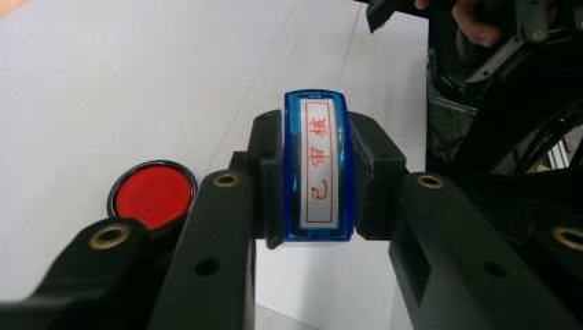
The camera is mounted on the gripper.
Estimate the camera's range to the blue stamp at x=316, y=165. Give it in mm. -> 90 mm
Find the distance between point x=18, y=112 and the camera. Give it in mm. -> 275 mm
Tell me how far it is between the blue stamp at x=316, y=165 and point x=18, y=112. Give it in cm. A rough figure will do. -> 32 cm
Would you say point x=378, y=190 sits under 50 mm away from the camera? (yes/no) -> no
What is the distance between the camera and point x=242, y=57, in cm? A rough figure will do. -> 36 cm
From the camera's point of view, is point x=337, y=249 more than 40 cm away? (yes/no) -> no
